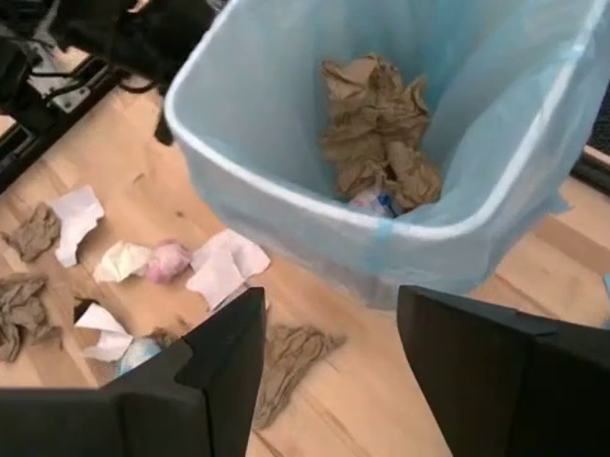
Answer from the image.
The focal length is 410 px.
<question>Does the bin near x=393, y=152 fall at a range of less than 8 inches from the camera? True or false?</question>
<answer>false</answer>
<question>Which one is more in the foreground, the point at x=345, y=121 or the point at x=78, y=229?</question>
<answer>the point at x=345, y=121</answer>
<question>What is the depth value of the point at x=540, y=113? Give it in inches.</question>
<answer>around 7.1 inches</answer>
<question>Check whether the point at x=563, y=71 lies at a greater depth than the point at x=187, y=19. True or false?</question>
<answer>false</answer>
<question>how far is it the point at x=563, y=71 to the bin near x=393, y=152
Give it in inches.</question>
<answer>around 7.2 inches</answer>
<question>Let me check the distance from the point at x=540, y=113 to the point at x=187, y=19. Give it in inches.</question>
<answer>around 13.3 inches</answer>
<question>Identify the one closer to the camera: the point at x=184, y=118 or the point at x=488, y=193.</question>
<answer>the point at x=488, y=193</answer>
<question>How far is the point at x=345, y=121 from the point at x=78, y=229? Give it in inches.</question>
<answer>around 15.8 inches</answer>
